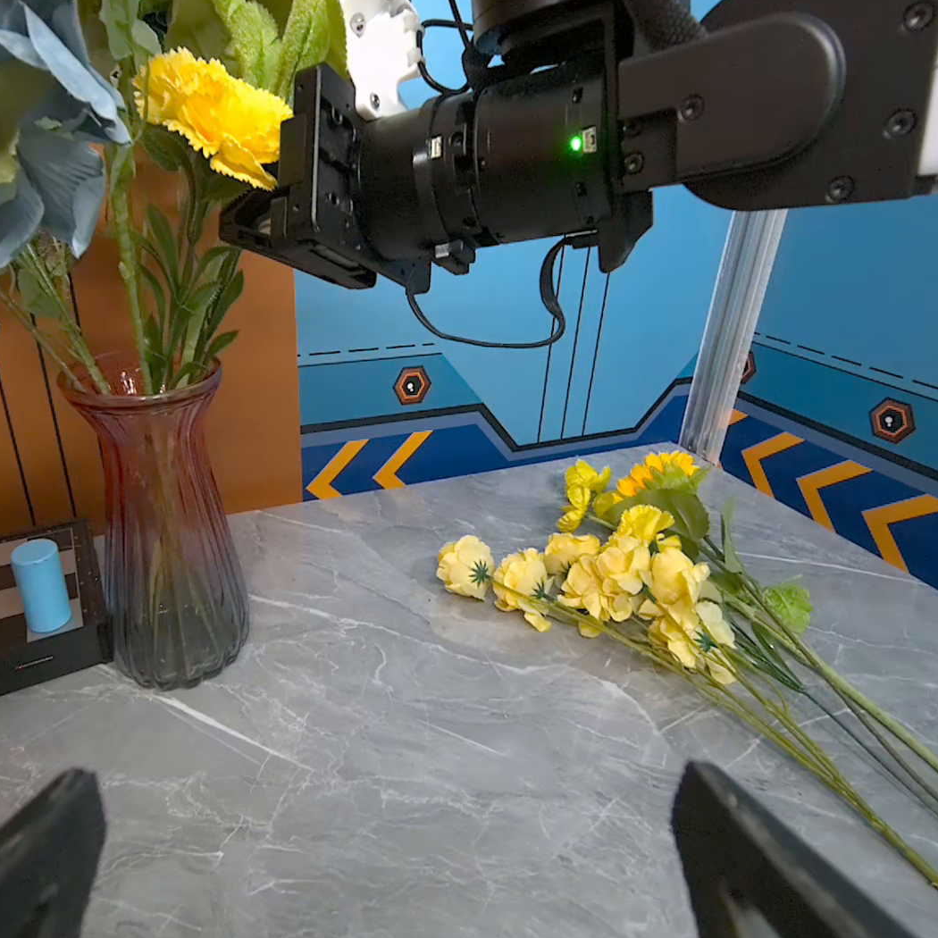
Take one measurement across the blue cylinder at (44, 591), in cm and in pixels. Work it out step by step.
Actual size ≈ 6.7 cm
Edges: (30, 539), (56, 633)
Apparent size = sqrt((56 - 30)^2 + (633 - 539)^2) = 98 px
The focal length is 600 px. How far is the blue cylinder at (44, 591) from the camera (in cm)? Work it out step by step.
Depth = focal length * actual size / apparent size = 600 * 6.7 / 98 = 41.0 cm
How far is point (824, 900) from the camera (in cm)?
7.0
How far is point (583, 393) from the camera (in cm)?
79.6
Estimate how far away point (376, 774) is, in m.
0.385
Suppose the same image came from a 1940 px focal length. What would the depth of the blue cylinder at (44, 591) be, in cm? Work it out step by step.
Depth = focal length * actual size / apparent size = 1940 * 6.7 / 98 = 132.6 cm
